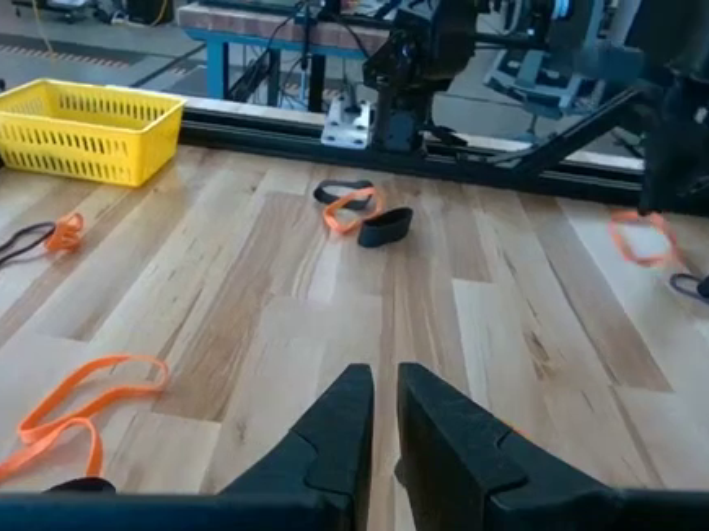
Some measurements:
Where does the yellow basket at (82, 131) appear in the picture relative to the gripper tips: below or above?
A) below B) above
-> B)
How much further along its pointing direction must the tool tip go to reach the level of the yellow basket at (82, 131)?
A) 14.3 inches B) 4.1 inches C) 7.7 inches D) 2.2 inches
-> A)
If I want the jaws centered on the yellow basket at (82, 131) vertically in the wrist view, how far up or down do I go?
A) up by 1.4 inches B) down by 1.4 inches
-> A)
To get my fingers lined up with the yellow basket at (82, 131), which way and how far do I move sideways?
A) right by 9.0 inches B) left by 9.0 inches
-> B)
